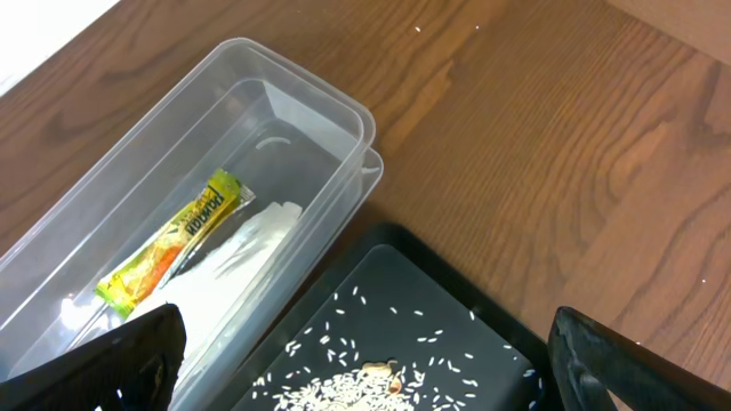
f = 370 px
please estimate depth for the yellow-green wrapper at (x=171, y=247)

29.1 cm

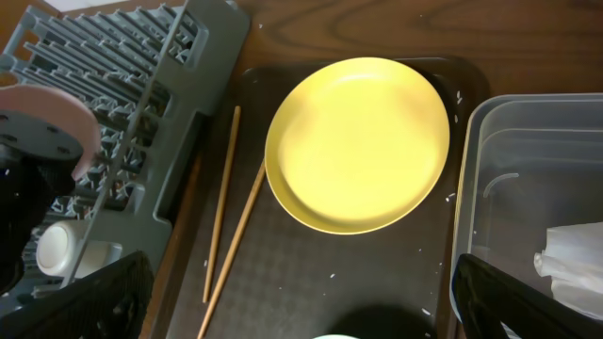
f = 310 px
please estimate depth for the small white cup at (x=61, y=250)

31.3 cm

